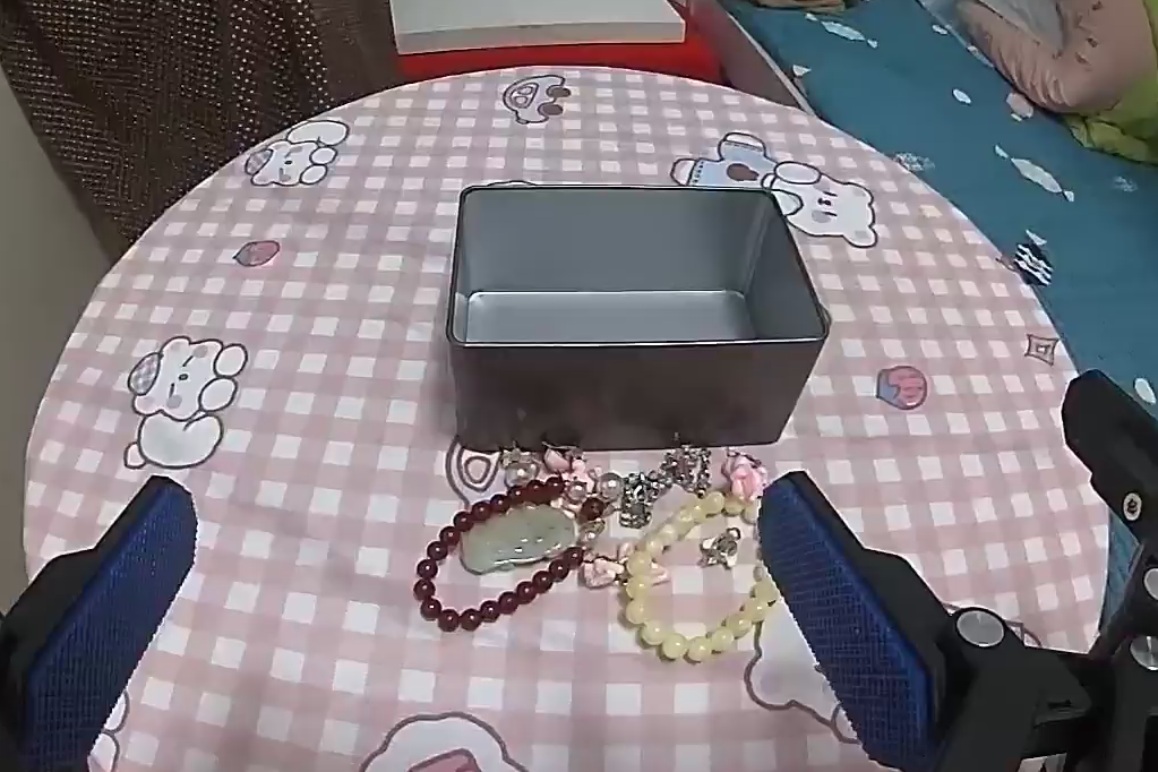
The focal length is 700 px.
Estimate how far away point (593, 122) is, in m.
0.476
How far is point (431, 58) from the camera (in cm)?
136.9
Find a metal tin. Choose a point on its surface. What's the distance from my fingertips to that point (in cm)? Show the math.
Where the fingertips would meet: pixel (483, 468), depth ≈ 13.1 cm
Metal tin: pixel (609, 316), depth ≈ 34.2 cm
Forward = object depth - fingertip depth = 34.2 - 13.1 = 21.1 cm
Right of the fingertips ≈ 6.2 cm
Down from the fingertips ≈ -2.0 cm
Distance = sqrt(forward^2 + right^2 + down^2) = sqrt(21.1^2 + 6.2^2 + (-2.0)^2) = 22.1 cm
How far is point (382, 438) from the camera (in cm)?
29.8
